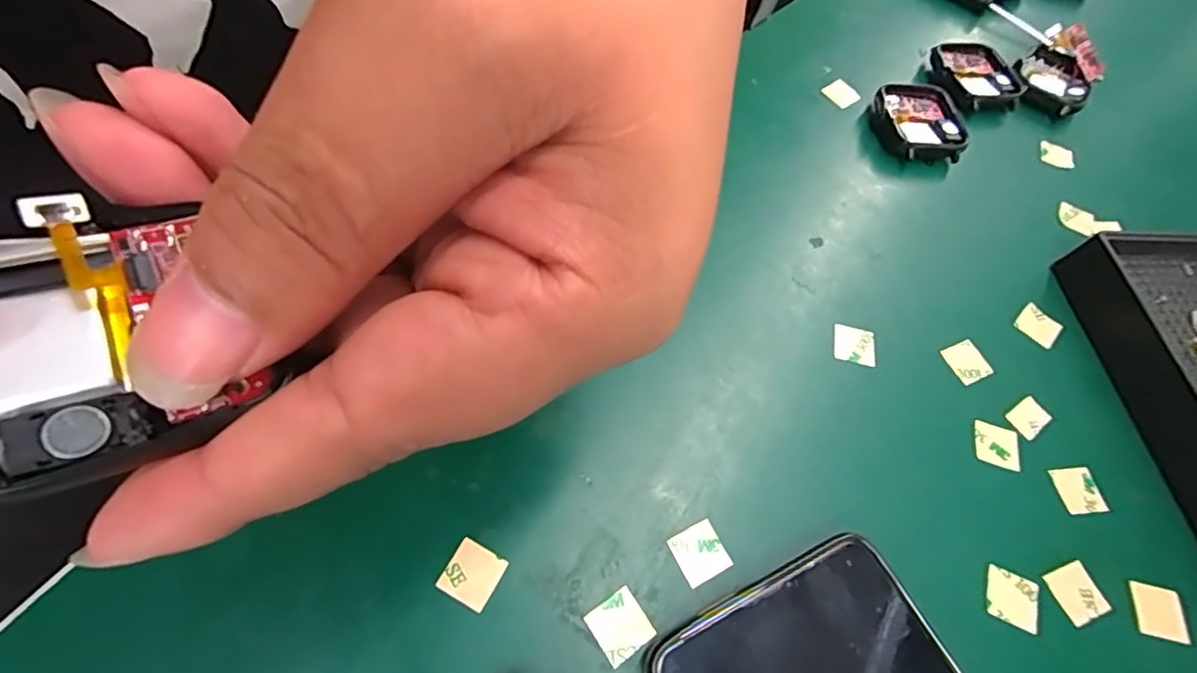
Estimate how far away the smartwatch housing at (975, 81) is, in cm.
28.9
